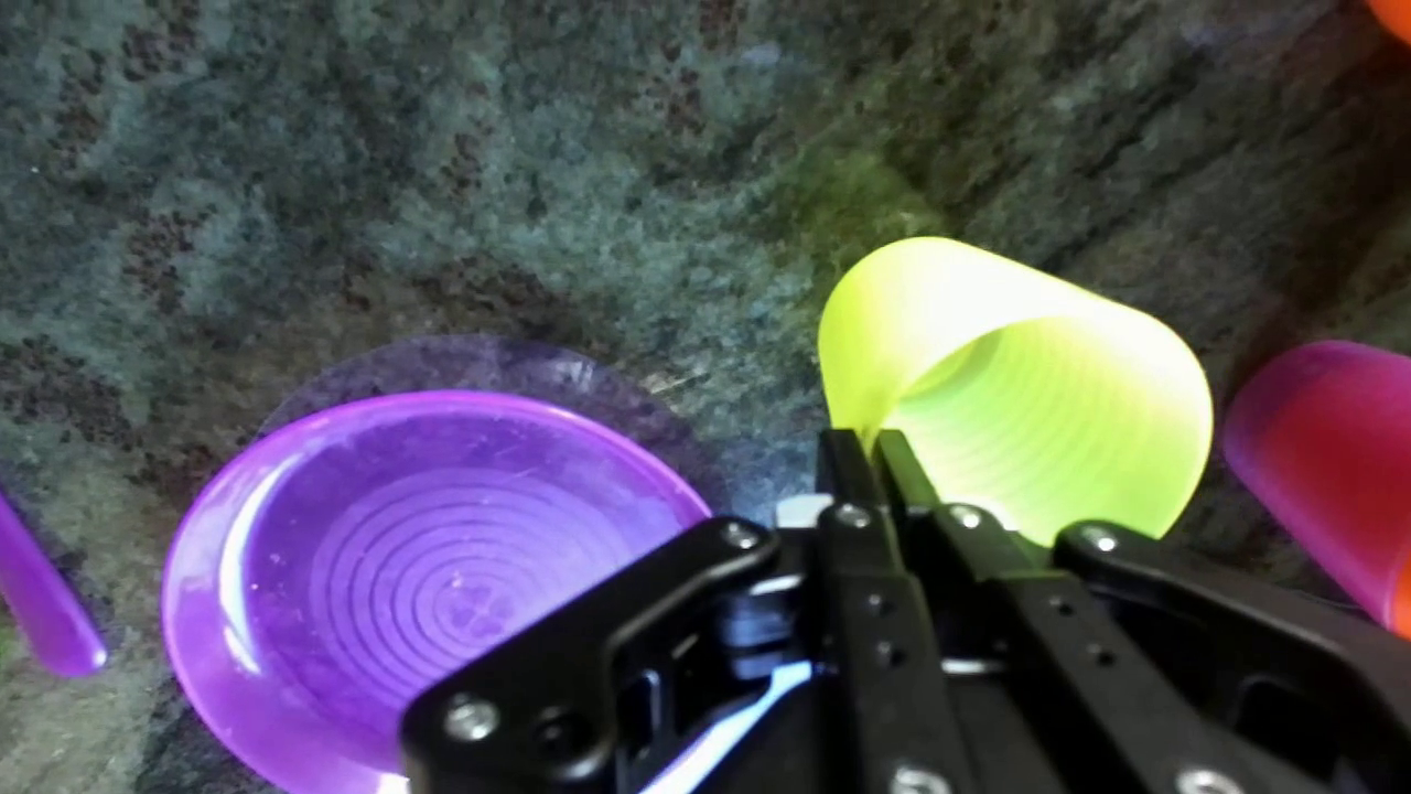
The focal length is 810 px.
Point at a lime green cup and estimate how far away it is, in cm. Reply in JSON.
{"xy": [1048, 431], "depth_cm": 21.1}
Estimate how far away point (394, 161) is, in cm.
21.9
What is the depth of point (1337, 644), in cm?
9.6
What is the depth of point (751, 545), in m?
0.119
